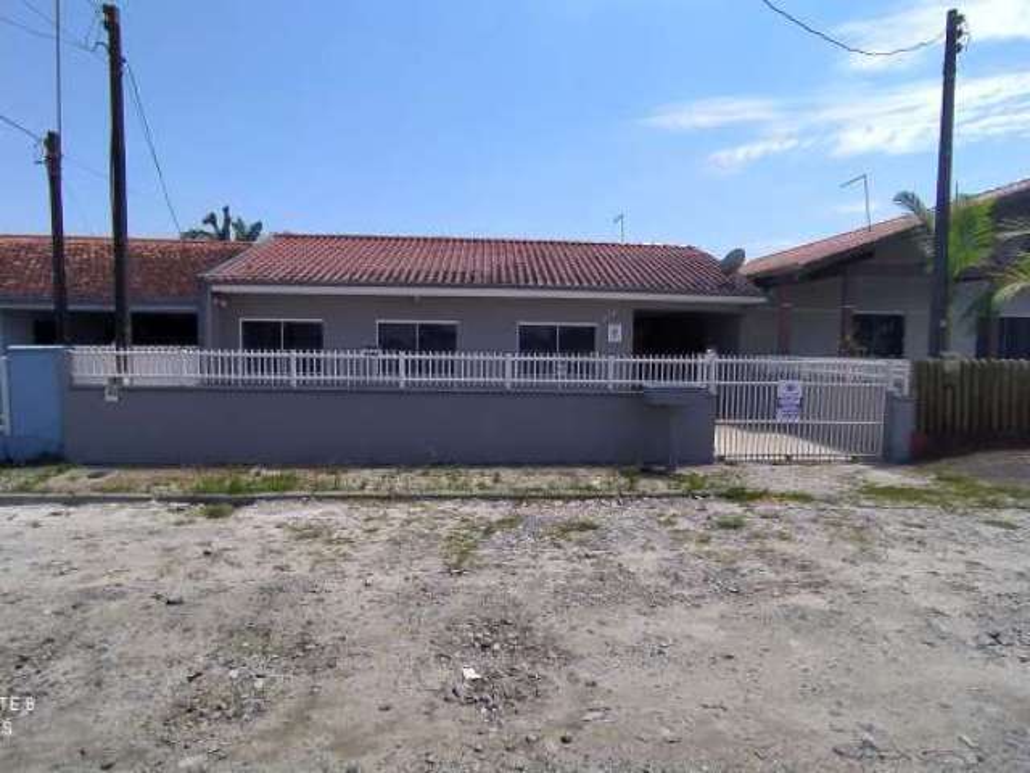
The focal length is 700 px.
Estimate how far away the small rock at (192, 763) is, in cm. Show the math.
Endpoints: (176, 763), (207, 763)
Real size: about 13.4 cm
Size in the image = 207 - 176 = 31 px
Distance = focal length * real size / size in the image = 700 * 13.4 / 31 = 302.6 cm
